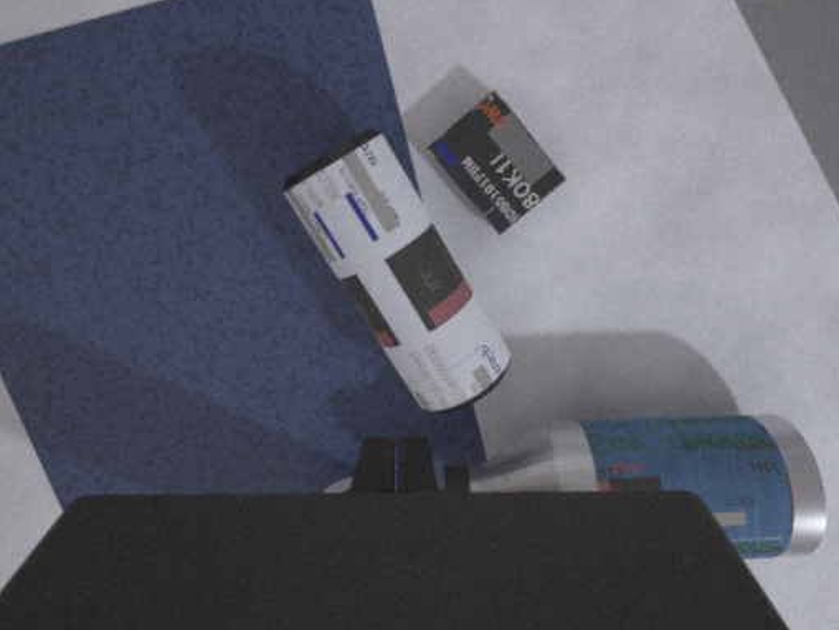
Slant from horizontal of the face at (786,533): 6°
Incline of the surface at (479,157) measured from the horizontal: 0°
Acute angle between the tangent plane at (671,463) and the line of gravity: 39°
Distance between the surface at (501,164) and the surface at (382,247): 7.6 centimetres
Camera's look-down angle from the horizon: 72°
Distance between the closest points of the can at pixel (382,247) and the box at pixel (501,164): 1.7 centimetres
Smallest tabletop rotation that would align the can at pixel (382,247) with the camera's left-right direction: 60°
